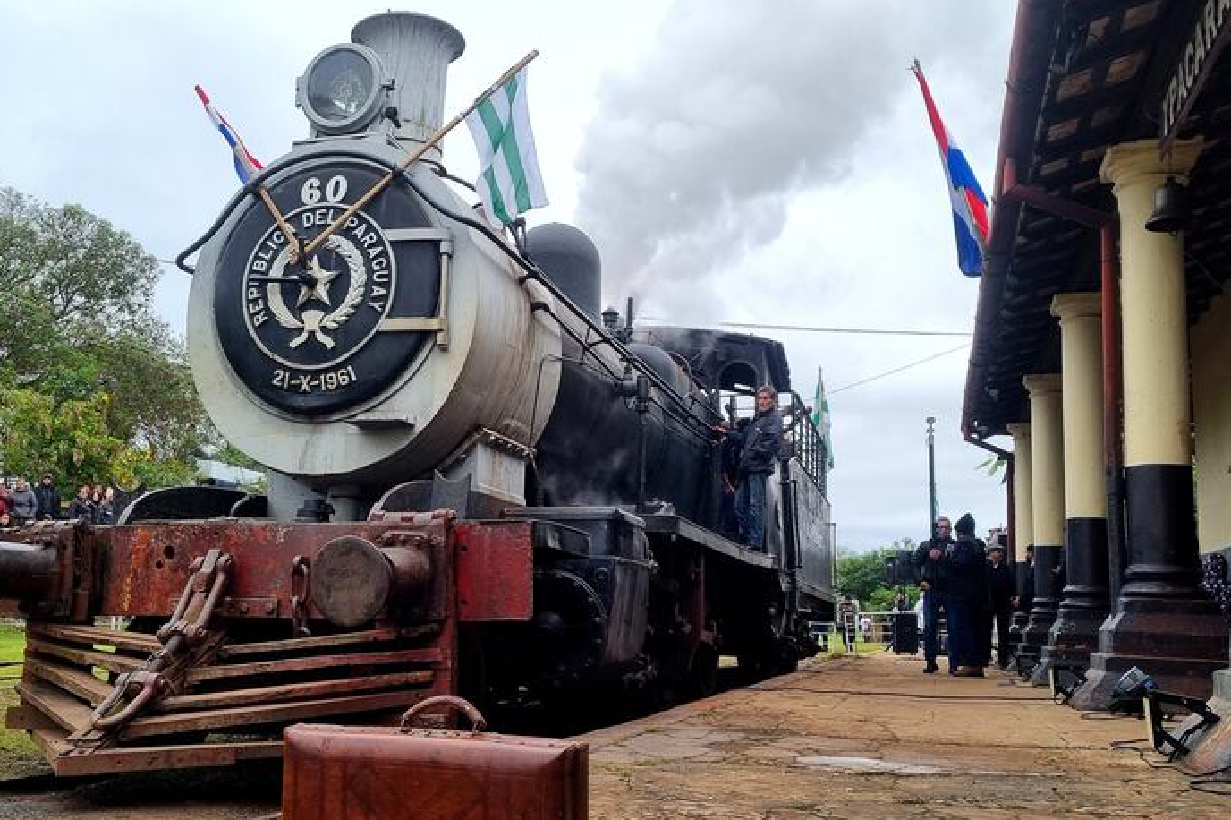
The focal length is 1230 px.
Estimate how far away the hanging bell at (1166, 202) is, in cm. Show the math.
Opposite edges: (1176, 177), (1158, 233)
True size ≈ 29.6 cm
Apparent size = √((1176 - 1158)² + (233 - 177)²) = 59 px
Depth = focal length · true size / apparent size = 1230 · 29.6 / 59 = 617.1 cm
